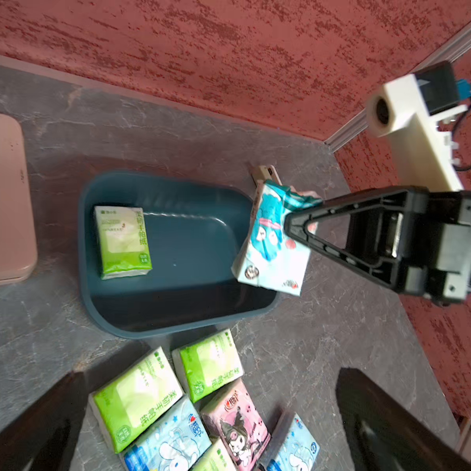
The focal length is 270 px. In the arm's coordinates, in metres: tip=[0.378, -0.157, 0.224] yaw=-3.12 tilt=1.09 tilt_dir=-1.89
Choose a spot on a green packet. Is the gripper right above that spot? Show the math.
Green packet: at (130, 403)
Spot straight below the gripper: (99, 391)
Offset right in the image ~ 0.028 m
Offset up in the image ~ -0.009 m
Image right, in the arm's axes = (cos(yaw), sin(yaw)) = (cos(-3.12), sin(-3.12)) = (-1.000, -0.022)
Image up, in the arm's axes = (-sin(yaw), cos(yaw)) = (0.022, -1.000)
Move = offset right * image right + offset up * image up = 0.028 * (-1.000, -0.022) + (-0.009) * (0.022, -1.000) = (-0.028, 0.008) m
Target = tip + move = (0.378, -0.157) + (-0.028, 0.008) = (0.350, -0.149) m
Distance to move = sqrt((-0.028)**2 + 0.008**2) = 0.029 m
Lined up (within 0.02 m)? 0.029 >= 0.02, so no
